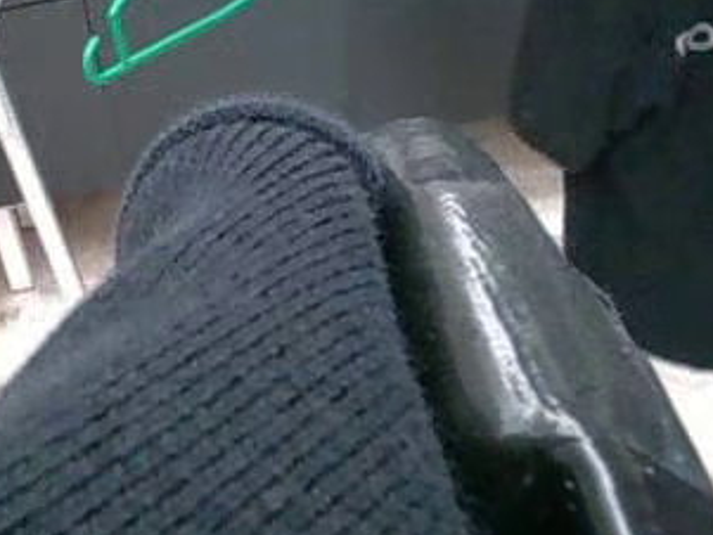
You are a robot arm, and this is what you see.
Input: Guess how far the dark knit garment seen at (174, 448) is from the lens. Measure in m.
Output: I'd say 0.074 m.
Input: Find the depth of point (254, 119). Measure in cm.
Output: Depth: 7.9 cm.
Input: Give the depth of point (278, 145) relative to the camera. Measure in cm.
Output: I'd say 7.7 cm.
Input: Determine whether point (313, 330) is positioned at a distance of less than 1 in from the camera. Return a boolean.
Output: False
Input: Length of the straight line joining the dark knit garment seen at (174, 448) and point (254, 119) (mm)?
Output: They're about 27 mm apart.
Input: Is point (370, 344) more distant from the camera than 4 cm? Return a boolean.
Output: True
